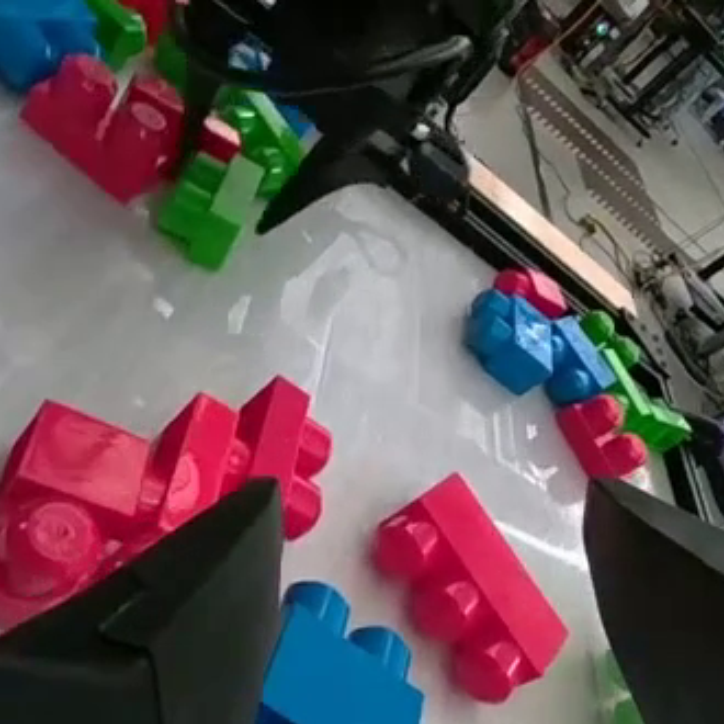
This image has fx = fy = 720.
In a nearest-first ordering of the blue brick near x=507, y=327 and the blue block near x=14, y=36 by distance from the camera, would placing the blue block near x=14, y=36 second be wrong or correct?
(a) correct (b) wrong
(b) wrong

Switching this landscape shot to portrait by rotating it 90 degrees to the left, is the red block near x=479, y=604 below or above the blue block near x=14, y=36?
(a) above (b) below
(a) above

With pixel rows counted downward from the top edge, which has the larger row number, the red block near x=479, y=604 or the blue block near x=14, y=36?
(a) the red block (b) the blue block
(a) the red block

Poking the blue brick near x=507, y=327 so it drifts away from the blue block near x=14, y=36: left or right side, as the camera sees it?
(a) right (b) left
(b) left

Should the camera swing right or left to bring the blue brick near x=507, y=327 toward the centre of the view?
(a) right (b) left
(a) right

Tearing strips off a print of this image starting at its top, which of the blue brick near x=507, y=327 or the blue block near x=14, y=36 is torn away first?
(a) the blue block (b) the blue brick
(a) the blue block

